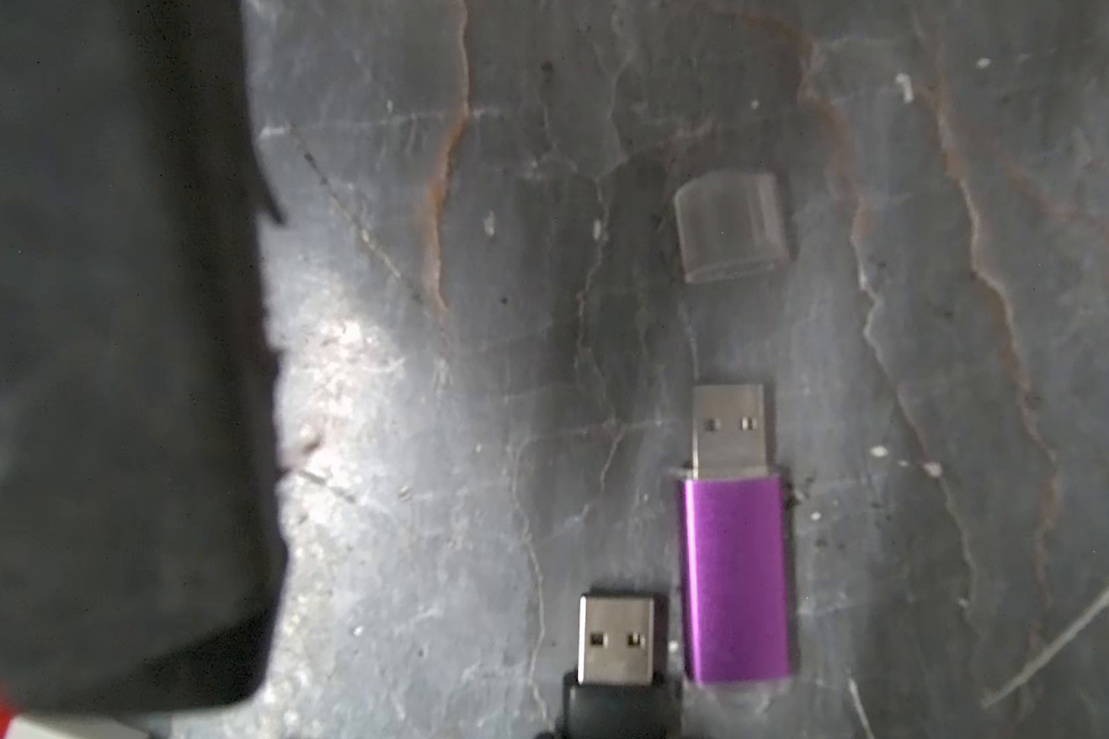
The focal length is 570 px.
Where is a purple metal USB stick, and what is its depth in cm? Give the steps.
Position in the image: (735, 622)
Opposite edges: (684, 535), (782, 531)
Apparent size = sqrt((782 - 684)^2 + (535 - 531)^2) = 98 px
Real size ≈ 1.6 cm
Distance = focal length * real size / apparent size = 570 * 1.6 / 98 = 9.3 cm
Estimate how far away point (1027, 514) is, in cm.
9.9
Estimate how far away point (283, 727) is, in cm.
9.7
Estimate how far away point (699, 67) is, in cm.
9.9
